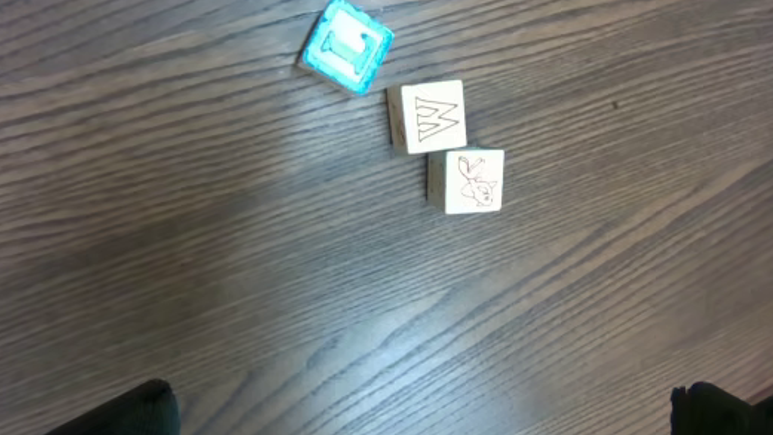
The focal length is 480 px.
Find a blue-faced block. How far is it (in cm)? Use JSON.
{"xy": [350, 40], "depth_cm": 19.9}
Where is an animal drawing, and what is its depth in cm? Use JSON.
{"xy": [479, 189], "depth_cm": 23.4}
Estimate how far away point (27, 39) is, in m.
0.192
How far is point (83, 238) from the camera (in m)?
0.217
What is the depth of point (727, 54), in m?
0.289
